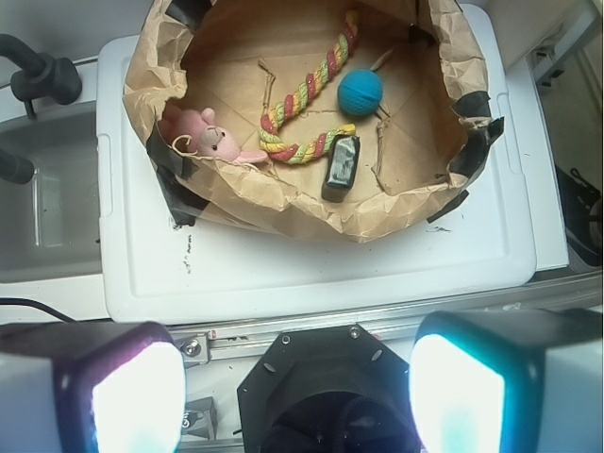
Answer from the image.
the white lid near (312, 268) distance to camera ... 28.3 centimeters.
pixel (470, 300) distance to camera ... 28.7 centimeters.
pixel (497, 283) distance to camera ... 28.9 centimeters.
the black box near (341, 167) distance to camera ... 26.5 centimeters.
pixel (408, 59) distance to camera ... 29.6 centimeters.
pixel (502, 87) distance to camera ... 30.7 centimeters.
